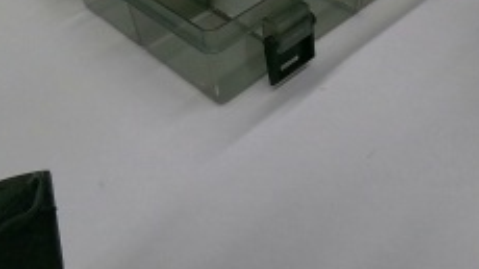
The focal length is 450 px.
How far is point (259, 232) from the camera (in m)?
0.17
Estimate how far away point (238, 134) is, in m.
0.20
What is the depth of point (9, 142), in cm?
20.9
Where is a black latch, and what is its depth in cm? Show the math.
Pixel: (288, 28)
Endpoints: (287, 8), (293, 72)
Span in the image = sqrt((293 - 287)^2 + (72 - 8)^2) = 64 px
Real span ≈ 3.0 cm
Distance = focal length * real span / span in the image = 450 * 3.0 / 64 = 21.1 cm
